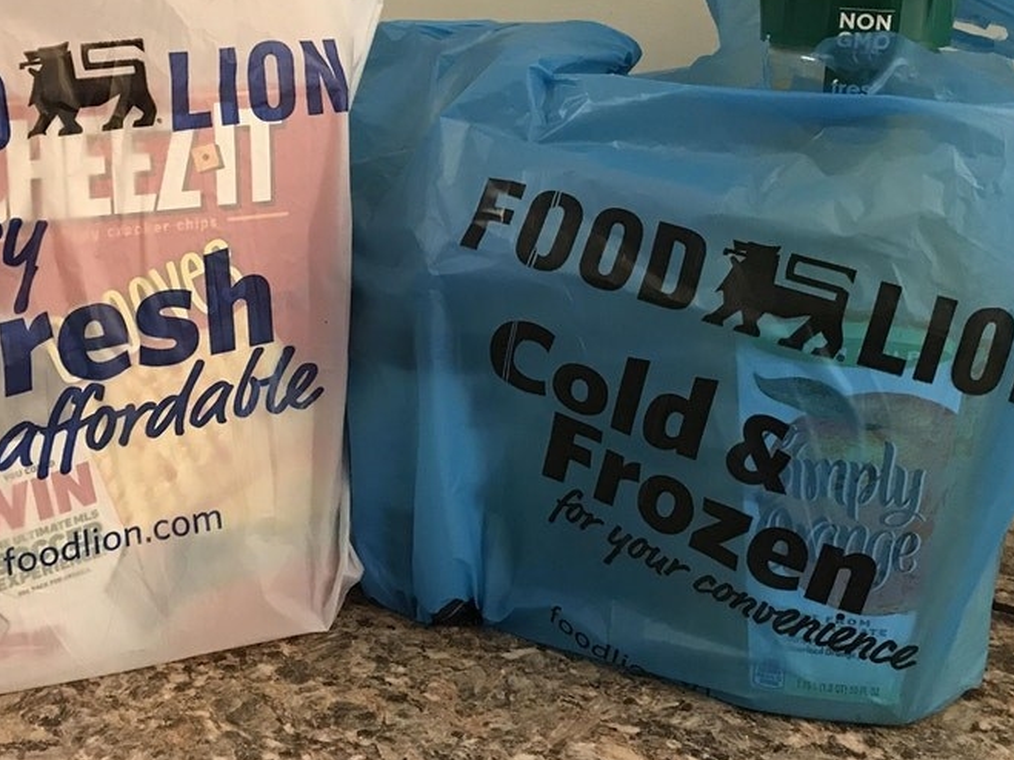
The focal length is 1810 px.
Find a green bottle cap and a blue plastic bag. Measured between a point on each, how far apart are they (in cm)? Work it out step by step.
Green bottle cap: at (854, 6), depth ≈ 68.6 cm
Blue plastic bag: at (740, 319), depth ≈ 68.7 cm
Gap across the image ≈ 12.6 cm
Depth gap = 68.7 - 68.6 = 0.1 cm
Straight-line distance = sqrt(gap across the image^2 + depth gap^2) = sqrt(12.6^2 + 0.1^2) = 12.6 cm
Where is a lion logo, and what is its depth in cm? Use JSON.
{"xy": [782, 300], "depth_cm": 68.0}
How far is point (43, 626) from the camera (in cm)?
71.5
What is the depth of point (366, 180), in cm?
79.8
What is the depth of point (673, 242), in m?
0.698
